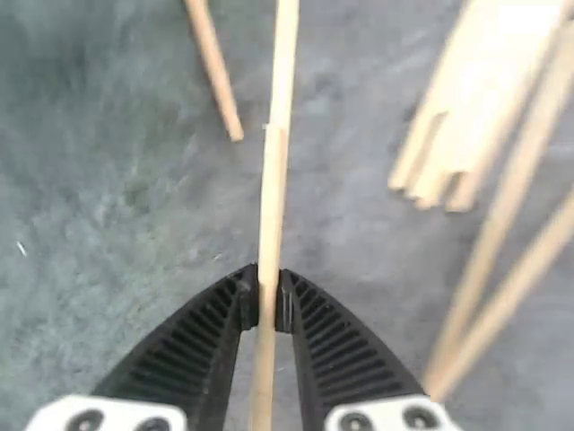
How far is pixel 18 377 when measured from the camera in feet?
0.480

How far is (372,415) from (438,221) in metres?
0.097

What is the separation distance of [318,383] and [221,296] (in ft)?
0.135

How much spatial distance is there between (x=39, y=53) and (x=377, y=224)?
0.129 m

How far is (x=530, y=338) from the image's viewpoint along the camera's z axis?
168 millimetres

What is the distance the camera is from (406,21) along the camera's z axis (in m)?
0.141

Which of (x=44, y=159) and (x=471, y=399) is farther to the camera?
(x=471, y=399)

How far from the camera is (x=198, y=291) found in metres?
0.149

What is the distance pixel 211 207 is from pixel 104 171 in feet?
0.124

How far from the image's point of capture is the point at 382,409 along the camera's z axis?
0.076 m

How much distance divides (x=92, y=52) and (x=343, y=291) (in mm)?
121

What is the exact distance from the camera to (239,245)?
0.148m

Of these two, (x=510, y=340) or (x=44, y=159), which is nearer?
(x=44, y=159)

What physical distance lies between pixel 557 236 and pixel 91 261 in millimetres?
177

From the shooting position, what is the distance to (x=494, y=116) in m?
0.149

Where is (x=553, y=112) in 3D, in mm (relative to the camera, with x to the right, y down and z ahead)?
(98, -39, 154)

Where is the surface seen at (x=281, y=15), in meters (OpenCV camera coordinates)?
(-0.005, -0.067, 0.136)

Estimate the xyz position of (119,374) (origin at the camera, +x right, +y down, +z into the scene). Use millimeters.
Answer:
(-37, 33, 86)

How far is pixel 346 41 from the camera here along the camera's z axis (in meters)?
0.140

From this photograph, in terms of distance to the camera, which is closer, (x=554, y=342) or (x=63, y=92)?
(x=63, y=92)

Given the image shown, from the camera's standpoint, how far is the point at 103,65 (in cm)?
13.5
